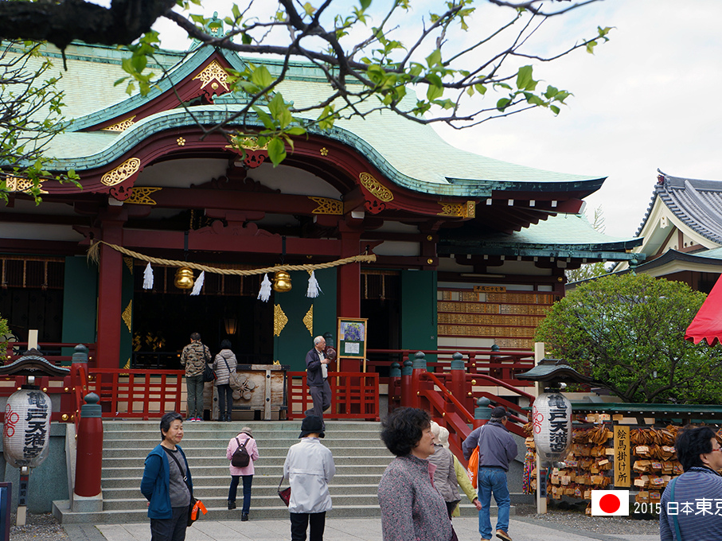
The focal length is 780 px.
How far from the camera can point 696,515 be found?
15.2 ft

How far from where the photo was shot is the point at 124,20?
3.46 m

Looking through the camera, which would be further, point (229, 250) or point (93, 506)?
point (229, 250)

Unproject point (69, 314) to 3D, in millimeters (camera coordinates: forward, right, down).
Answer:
(14588, -5460, 828)

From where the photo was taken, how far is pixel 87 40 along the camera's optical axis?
11.6 feet

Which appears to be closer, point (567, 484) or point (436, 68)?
point (436, 68)

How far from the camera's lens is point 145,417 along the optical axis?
1264cm

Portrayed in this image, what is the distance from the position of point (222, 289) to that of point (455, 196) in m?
5.11

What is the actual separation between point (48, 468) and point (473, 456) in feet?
19.7

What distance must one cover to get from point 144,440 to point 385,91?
9.07m

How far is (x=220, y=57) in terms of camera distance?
49.7 feet

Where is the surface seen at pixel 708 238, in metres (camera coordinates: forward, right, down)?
(23.10, 10.21, -0.95)

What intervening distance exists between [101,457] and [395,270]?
7.78m

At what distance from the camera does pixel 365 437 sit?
12893 mm

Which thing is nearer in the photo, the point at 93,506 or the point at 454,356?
the point at 93,506

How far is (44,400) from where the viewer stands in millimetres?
9833

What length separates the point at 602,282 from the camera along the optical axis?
43.3ft

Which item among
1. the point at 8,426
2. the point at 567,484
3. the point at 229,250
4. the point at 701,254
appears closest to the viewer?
the point at 8,426

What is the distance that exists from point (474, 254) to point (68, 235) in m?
8.24

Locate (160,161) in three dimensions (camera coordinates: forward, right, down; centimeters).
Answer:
(1378, -355, -194)

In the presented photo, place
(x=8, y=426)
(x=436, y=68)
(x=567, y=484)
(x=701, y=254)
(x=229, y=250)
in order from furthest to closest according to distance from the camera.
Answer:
(x=701, y=254), (x=229, y=250), (x=567, y=484), (x=8, y=426), (x=436, y=68)

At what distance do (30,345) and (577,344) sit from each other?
8670 mm

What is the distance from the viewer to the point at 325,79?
20.1m
